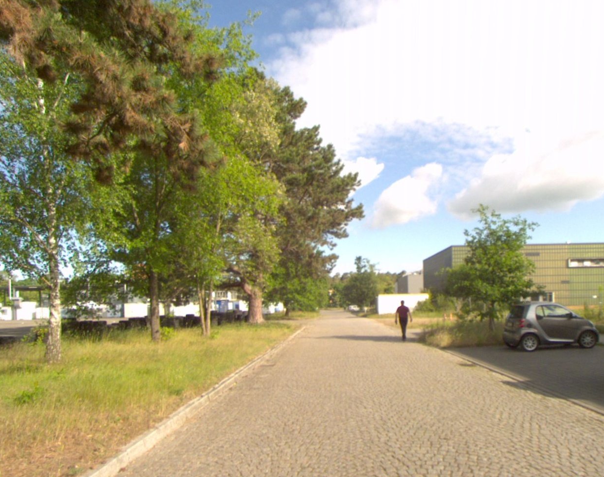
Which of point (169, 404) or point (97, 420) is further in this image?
point (169, 404)

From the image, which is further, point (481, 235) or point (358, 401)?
point (481, 235)

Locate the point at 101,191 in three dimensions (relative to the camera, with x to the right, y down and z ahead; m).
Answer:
(-2.58, -0.56, 6.24)

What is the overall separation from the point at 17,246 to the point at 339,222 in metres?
20.2

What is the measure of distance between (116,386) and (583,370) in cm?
1009

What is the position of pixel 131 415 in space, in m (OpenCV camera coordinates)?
(-2.32, 2.43, 6.02)

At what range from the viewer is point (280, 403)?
7.50 m

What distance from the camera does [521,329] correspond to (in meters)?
13.2

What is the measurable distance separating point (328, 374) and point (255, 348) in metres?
5.52

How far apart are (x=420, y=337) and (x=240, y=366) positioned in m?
12.2

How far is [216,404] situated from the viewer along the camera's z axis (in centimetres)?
797

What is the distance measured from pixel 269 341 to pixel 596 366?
11.9 meters

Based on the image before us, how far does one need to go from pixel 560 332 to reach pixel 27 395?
13810 mm

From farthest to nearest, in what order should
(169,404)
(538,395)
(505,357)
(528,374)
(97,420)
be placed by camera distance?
(505,357) > (528,374) > (538,395) > (169,404) > (97,420)

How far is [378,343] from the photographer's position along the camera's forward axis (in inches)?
719

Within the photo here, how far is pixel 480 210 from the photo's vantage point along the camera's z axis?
59.9 ft

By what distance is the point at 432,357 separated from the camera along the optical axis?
13323mm

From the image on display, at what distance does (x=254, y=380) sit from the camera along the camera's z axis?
10.5 metres

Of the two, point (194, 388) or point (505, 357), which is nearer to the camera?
point (194, 388)

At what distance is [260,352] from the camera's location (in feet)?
48.9

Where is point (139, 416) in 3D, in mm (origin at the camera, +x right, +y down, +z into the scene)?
(-2108, 2342, 5740)

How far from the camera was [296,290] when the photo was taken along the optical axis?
5326cm

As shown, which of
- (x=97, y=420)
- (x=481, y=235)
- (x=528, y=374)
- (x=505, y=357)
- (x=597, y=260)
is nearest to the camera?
(x=97, y=420)
